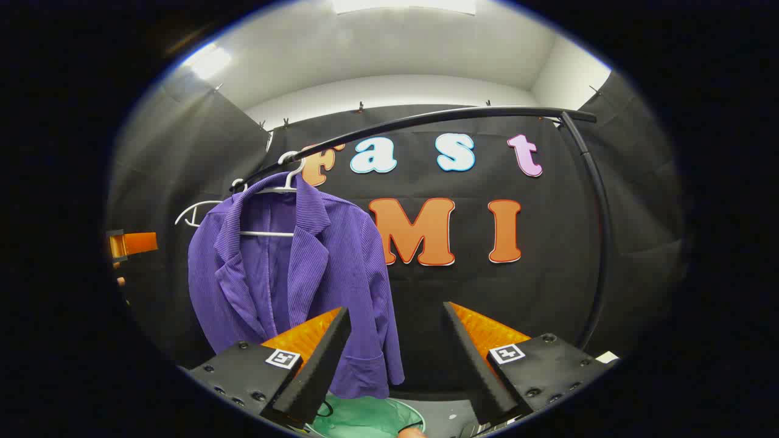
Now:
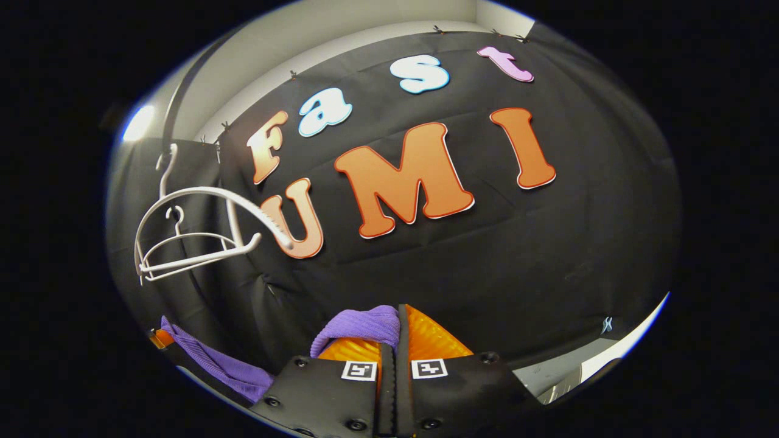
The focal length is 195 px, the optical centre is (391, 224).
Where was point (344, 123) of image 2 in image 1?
[386, 174]
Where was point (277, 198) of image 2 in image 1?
hidden
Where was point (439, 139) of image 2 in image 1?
[446, 212]
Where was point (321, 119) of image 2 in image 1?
[370, 162]
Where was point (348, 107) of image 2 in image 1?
[393, 162]
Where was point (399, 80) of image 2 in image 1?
[438, 154]
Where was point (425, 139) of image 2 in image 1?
[437, 209]
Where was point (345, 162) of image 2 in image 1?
[377, 205]
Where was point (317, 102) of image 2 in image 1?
[372, 146]
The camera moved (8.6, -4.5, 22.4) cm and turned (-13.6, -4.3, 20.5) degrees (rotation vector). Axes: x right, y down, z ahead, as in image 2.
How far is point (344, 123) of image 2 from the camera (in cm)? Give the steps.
Same point in image 1: (386, 174)
Lens distortion: too large to triangulate
Depth ≈ 61.2 cm
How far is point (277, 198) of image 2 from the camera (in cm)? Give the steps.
Same point in image 1: hidden, so can't triangulate
Depth ≈ 68.7 cm
